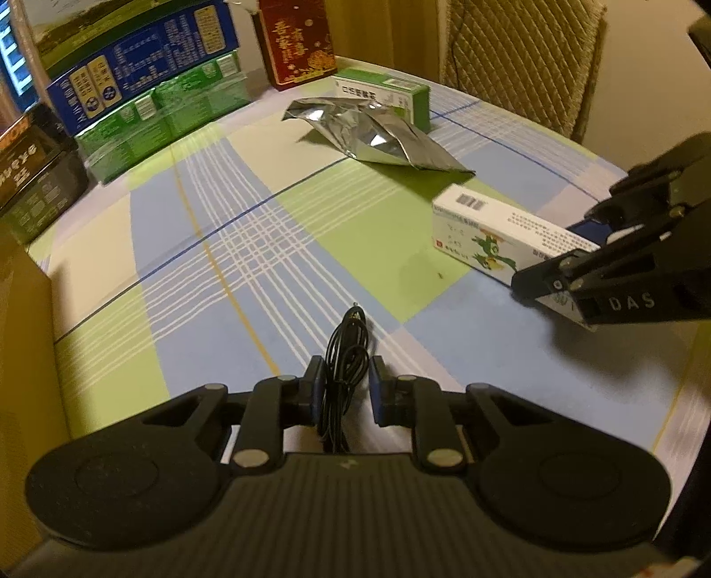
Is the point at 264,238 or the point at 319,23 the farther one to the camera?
the point at 319,23

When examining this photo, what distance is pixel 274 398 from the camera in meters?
0.09

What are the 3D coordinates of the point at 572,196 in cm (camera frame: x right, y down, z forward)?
(20.1, -7.8, 24.2)

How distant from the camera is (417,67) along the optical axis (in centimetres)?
82.1

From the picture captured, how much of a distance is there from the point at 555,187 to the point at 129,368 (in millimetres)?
382

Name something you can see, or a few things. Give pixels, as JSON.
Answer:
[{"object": "coiled black audio cable", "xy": [347, 351]}]

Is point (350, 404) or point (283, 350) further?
point (283, 350)

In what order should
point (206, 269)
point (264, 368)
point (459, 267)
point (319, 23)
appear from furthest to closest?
point (319, 23), point (206, 269), point (459, 267), point (264, 368)

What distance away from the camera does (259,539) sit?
3.9 centimetres

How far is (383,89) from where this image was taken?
293 mm

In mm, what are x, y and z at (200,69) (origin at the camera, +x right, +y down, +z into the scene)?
(-208, -300, 361)

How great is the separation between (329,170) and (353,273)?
0.13 meters

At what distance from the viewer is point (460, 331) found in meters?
0.18

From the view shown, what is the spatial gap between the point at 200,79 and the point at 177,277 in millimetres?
315

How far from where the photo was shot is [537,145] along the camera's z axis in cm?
29.6

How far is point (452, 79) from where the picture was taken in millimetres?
775

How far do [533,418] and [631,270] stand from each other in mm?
72

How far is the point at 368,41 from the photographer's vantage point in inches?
26.72
